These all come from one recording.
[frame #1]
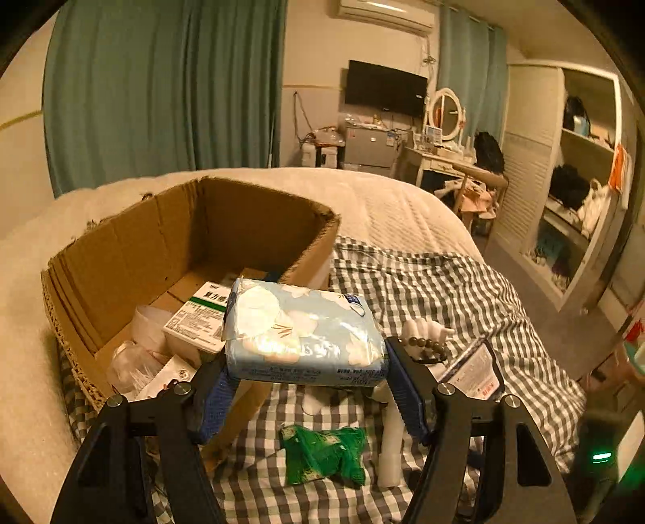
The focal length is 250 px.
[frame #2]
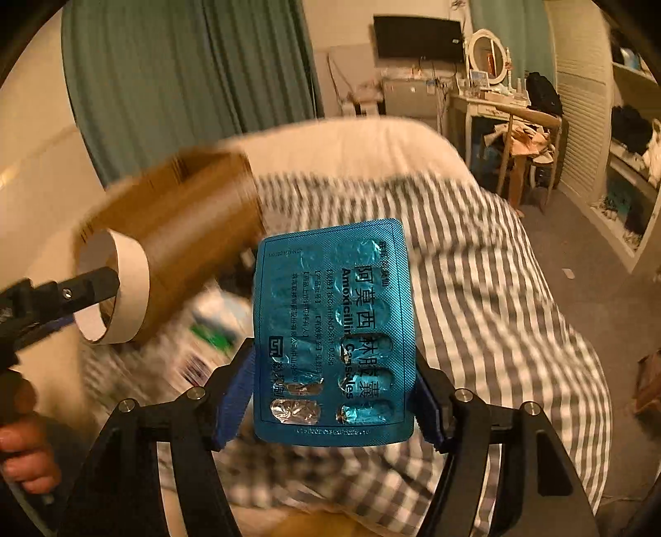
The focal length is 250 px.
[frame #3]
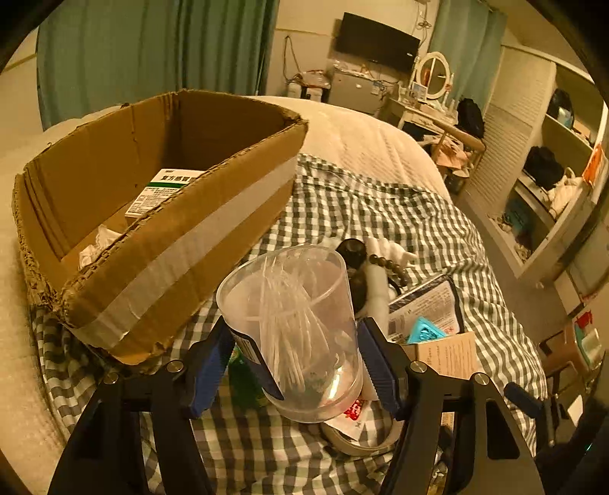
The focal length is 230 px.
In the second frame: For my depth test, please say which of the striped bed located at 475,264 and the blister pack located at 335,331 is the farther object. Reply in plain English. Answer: The more distant is the striped bed.
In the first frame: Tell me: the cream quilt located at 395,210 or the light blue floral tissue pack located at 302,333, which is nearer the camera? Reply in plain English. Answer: That's the light blue floral tissue pack.
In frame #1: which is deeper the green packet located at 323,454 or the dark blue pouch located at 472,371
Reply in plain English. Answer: The dark blue pouch is deeper.
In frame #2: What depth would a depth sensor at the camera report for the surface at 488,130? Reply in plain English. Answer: It's roughly 55.8 in from the lens.
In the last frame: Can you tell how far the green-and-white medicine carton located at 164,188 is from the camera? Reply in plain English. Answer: Close to 7.2 in.
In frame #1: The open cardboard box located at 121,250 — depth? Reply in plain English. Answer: Its depth is about 9.5 in.
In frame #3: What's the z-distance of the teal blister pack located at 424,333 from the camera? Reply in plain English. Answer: Close to 8.0 in.
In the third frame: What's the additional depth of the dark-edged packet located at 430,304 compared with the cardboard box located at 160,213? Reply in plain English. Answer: Just about 4.4 in.
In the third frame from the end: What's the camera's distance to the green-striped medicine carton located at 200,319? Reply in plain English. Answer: 7.7 in, roughly.
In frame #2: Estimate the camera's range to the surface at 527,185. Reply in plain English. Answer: The surface at 527,185 sits about 63.9 in away.
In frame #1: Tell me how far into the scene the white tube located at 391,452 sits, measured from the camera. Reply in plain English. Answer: Depth: 7.2 in.
